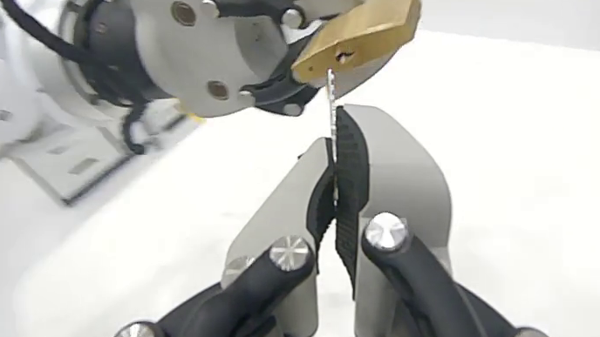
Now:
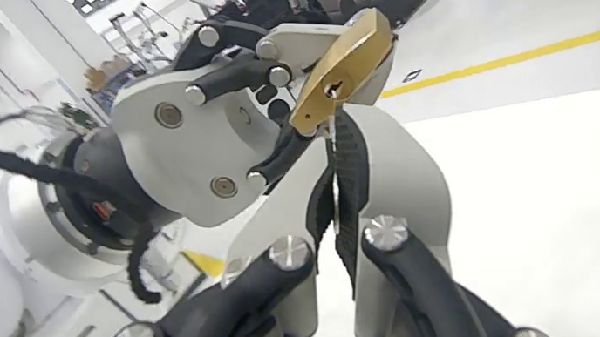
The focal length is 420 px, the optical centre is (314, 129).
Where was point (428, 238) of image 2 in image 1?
on the gripper
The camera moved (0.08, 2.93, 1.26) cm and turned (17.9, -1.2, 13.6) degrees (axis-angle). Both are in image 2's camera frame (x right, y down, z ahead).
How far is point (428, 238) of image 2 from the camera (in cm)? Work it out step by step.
Match in image 1: it moves with the camera, so can't triangulate
Depth: about 10.0 cm
